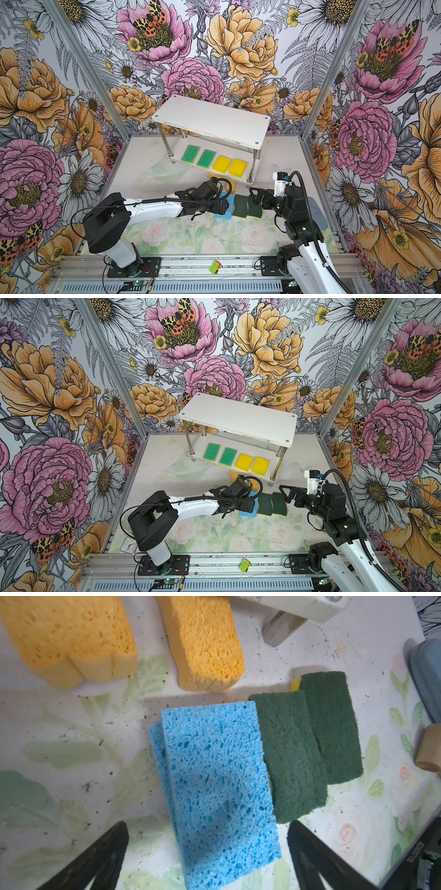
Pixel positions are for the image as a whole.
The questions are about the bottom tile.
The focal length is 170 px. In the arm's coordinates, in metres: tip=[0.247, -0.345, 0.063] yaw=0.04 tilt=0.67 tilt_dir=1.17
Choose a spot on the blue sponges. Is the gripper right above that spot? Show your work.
Blue sponges: at (216, 786)
Spot straight below the gripper: (198, 822)
Offset right in the image ≈ 0.014 m
Offset up in the image ≈ 0.021 m
Image right, in the arm's axes = (cos(yaw), sin(yaw)) = (cos(0.04), sin(0.04)) = (0.999, 0.040)
Image up, in the arm's axes = (-sin(yaw), cos(yaw)) = (-0.040, 0.999)
Move = offset right × image right + offset up × image up = 0.014 × (0.999, 0.040) + 0.021 × (-0.040, 0.999) = (0.013, 0.022) m
New position = tip + move = (0.247, -0.345) + (0.013, 0.022) = (0.260, -0.323) m
Length of the move = √(0.013² + 0.022²) = 0.026 m
Lined up (within 0.02 m)? 0.026 ≥ 0.02, so no
